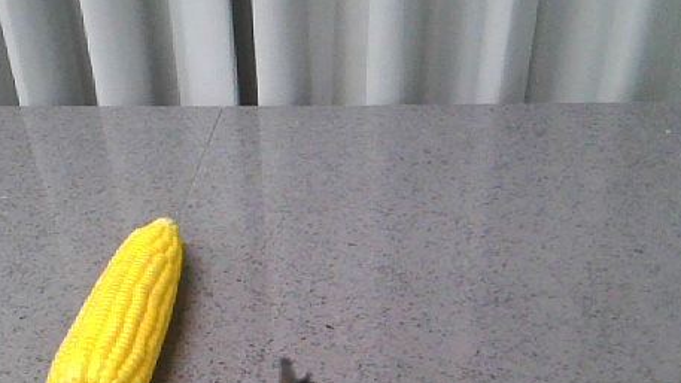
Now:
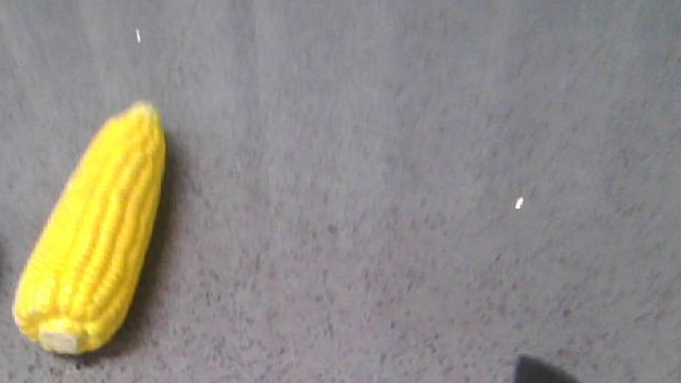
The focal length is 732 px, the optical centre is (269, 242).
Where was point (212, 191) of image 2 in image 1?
[222, 293]
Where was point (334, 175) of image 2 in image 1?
[331, 280]
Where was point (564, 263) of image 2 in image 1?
[536, 356]
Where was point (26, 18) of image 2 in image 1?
[60, 150]
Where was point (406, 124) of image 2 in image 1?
[395, 239]
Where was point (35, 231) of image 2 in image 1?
[62, 326]
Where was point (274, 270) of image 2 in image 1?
[277, 360]
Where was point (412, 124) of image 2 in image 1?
[400, 239]
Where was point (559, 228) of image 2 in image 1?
[532, 327]
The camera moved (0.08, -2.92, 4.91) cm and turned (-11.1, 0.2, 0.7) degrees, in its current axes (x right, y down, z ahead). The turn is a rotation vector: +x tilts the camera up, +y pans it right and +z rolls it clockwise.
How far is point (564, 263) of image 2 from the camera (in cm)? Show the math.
Same point in image 1: (536, 356)
Lens distortion: small
Without the rotation = (536, 356) rotated by (11.1, -0.2, -0.7) degrees = (531, 210)
Shift in y = 210 - 263 = -53 px
Pixels from centre = 210 - 242 = -32 px
Depth = (focal length * move down - pixels from centre * move ahead) / shift = (732 * (-2.92) - (-32) * 4.91) / (-53) = (-2137.44 - (-157.12)) / (-53) = -1980.32 / (-53) = 37.4 cm
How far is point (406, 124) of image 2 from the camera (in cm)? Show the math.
Same point in image 1: (395, 239)
Lens distortion: small
Without the rotation = (395, 239) rotated by (11.1, -0.2, -0.7) degrees = (394, 94)
Shift in y = 94 - 124 = -30 px
Pixels from centre = 94 - 242 = -148 px
Depth = (focal length * move down - pixels from centre * move ahead) / shift = (732 * (-2.92) - (-148) * 4.91) / (-30) = (-2137.44 - (-726.68)) / (-30) = -1410.76 / (-30) = 47.0 cm
